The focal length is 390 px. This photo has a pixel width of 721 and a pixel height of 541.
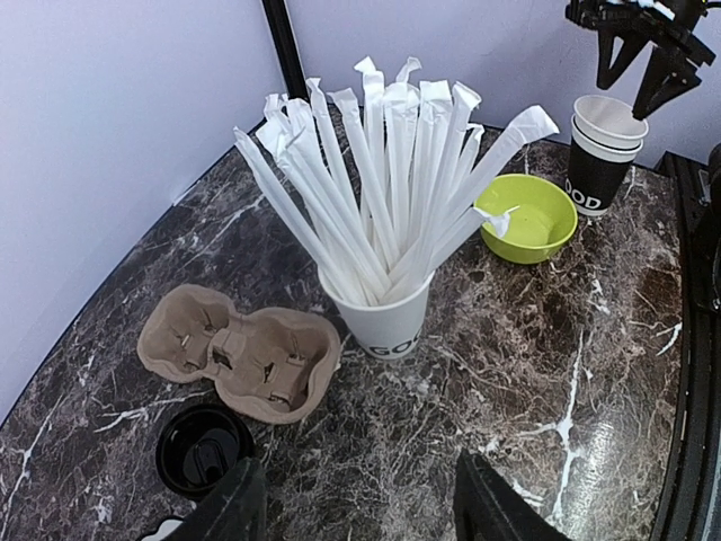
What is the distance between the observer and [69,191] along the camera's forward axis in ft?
1.415

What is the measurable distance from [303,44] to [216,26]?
0.649ft

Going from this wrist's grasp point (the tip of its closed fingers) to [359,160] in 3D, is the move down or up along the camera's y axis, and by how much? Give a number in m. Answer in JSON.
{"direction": "up", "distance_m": 0.124}

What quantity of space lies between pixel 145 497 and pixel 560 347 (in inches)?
16.73

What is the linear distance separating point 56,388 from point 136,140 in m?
0.376

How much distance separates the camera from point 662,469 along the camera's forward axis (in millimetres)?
229

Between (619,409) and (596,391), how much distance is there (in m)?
0.029

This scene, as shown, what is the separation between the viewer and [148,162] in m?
0.536

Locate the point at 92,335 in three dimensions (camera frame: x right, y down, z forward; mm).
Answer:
(-345, 84, 432)

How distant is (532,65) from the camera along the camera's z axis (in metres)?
0.504

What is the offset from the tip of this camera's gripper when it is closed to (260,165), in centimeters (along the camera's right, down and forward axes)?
(-5.7, -11.9, 13.2)

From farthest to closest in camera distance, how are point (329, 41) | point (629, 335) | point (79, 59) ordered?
point (329, 41) → point (79, 59) → point (629, 335)

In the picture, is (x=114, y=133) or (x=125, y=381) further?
(x=114, y=133)

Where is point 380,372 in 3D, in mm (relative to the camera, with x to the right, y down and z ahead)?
(26, 92, 346)

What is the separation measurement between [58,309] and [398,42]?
70.1 centimetres

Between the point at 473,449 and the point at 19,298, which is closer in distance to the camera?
the point at 473,449

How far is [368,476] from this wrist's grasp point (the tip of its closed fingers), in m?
0.227

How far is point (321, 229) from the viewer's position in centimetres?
25.5

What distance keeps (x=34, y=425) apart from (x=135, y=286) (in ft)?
0.798

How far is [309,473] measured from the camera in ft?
0.974

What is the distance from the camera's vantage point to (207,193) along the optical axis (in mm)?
569

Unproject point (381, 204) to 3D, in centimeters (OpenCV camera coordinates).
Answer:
(2.0, -4.6, 26.0)

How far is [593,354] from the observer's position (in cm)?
31.2

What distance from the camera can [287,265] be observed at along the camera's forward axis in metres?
0.447

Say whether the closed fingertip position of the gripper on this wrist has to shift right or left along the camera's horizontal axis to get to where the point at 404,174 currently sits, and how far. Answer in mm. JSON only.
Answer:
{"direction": "right", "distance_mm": 33}

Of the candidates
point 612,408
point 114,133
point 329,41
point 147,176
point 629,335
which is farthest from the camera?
point 329,41

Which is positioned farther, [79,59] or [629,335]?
[79,59]
